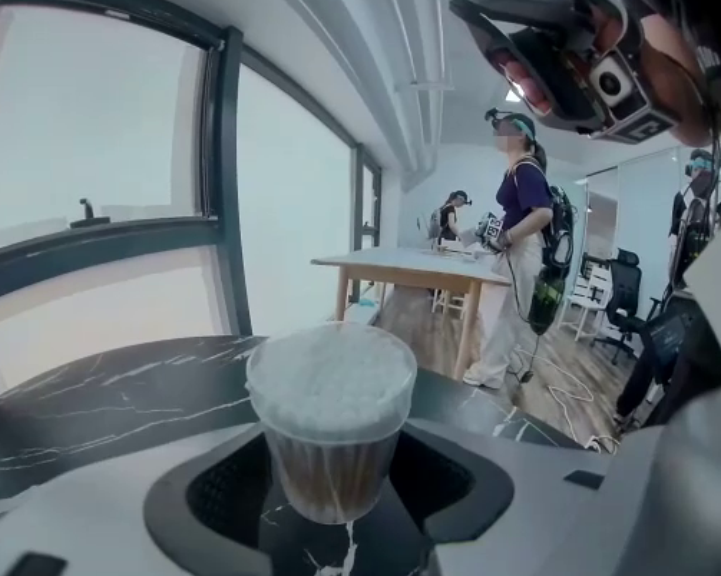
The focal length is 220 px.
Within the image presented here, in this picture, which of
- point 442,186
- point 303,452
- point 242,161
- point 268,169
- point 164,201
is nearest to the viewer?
point 303,452

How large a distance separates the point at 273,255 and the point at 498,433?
118.5 centimetres

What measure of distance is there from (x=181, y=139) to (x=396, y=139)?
2.46 meters

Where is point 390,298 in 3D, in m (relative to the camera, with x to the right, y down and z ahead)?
(0.411, 0.142, 2.963)

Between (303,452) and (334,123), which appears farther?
(334,123)

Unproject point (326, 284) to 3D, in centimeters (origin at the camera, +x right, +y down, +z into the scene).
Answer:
(-28.7, -3.4, 181.4)

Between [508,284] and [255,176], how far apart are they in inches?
45.83

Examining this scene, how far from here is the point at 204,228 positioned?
645 mm

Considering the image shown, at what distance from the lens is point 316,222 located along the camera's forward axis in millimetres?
1553

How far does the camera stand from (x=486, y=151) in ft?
10.57

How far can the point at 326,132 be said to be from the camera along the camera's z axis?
1.55m

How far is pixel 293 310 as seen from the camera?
4.490ft

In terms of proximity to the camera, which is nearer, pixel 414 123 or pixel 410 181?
pixel 414 123

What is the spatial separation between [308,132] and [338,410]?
1725mm

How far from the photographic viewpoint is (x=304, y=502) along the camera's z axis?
0.241ft

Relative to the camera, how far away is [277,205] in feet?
3.68

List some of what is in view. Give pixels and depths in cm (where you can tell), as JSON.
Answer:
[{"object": "wooden table", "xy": [419, 260]}, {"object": "cotton swab container", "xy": [331, 417], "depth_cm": 6.4}, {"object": "round table", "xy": [83, 406]}]

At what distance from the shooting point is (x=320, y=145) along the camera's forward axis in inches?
58.87
